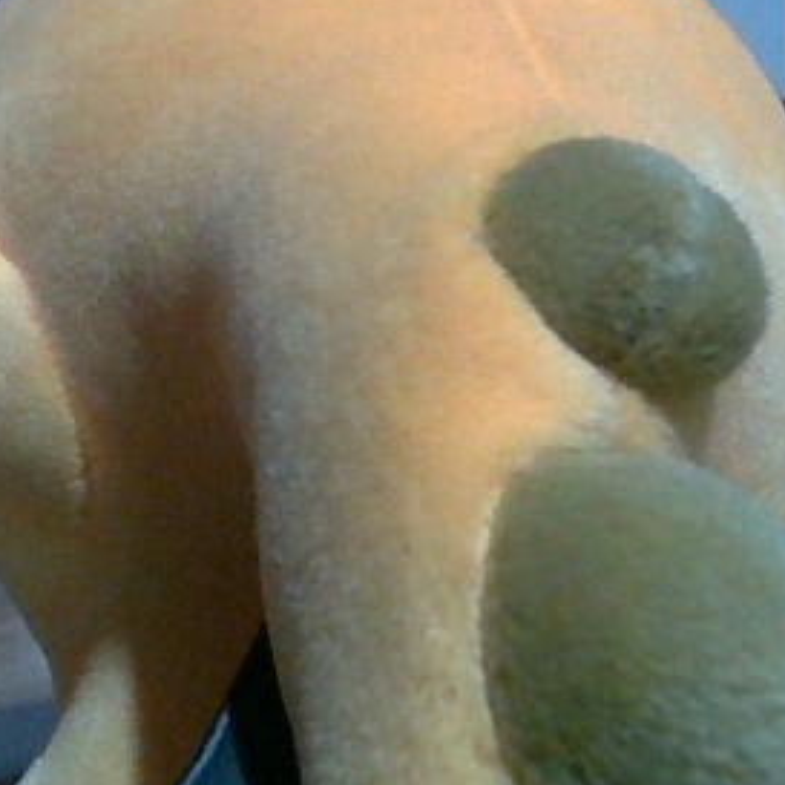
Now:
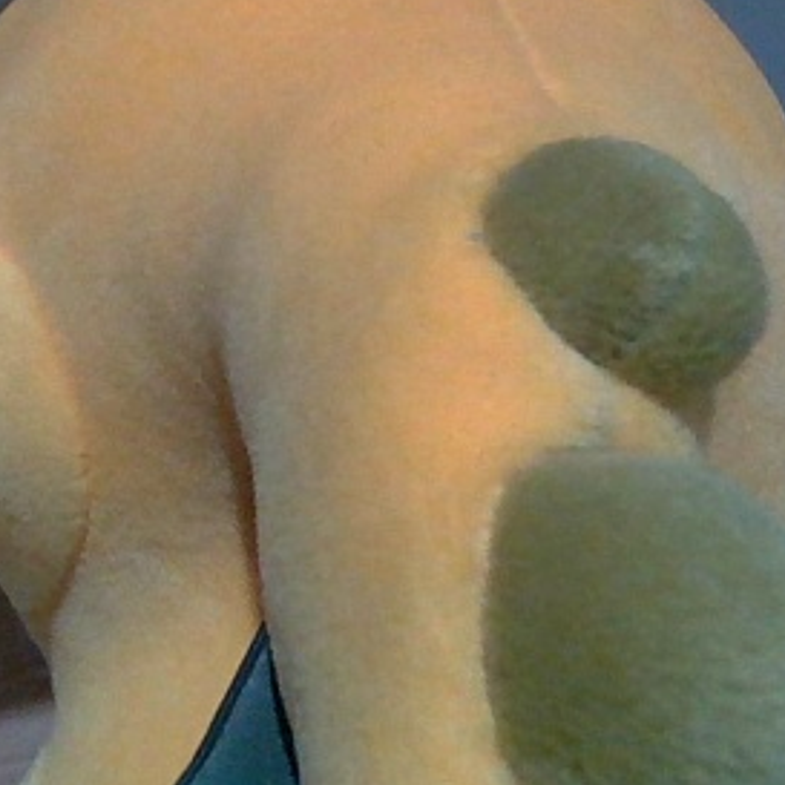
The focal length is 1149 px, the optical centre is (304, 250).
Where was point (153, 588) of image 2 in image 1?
moved
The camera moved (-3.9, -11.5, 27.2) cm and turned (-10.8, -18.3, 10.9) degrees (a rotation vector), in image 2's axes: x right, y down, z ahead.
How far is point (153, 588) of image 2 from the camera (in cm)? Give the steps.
In image 1: it moved, so can't triangulate
Estimated depth ≈ 12.0 cm
